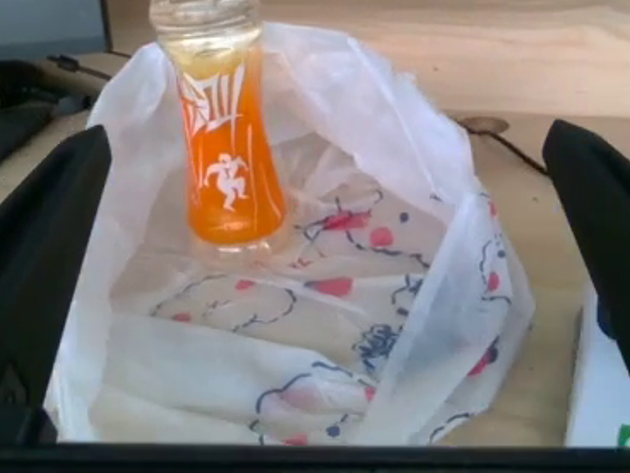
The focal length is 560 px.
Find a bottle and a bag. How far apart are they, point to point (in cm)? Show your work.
Bottle: at (211, 88), depth ≈ 33.9 cm
Bag: at (310, 319), depth ≈ 33.4 cm
Gap in the image plane ≈ 15.0 cm
Depth gap = 33.9 - 33.4 = 0.5 cm
Total distance = √(gap in the image plane² + depth gap²) = √(15.0² + 0.5²) = 15.0 cm
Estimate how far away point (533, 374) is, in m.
0.280
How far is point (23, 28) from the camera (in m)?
0.576
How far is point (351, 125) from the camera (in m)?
0.418
